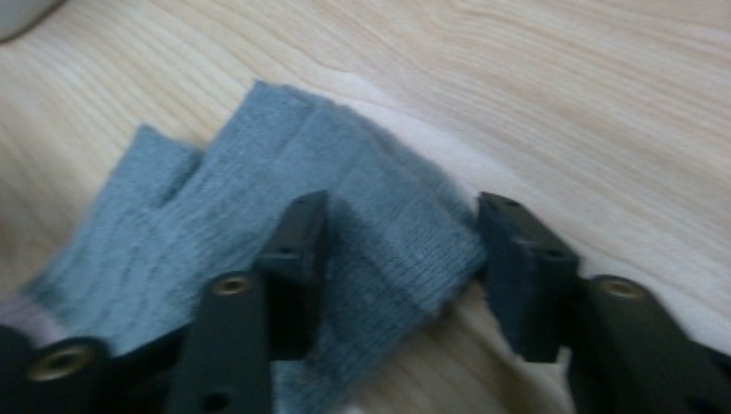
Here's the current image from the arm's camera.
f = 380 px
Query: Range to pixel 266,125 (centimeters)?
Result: ~11.3 centimeters
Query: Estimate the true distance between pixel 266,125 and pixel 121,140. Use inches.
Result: ~3.2 inches
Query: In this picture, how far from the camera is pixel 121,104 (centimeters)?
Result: ~16.3 centimeters
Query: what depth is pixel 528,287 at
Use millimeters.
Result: ~69 millimeters
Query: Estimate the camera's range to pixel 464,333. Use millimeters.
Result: ~102 millimeters
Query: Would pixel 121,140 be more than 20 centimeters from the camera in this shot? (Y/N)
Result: N
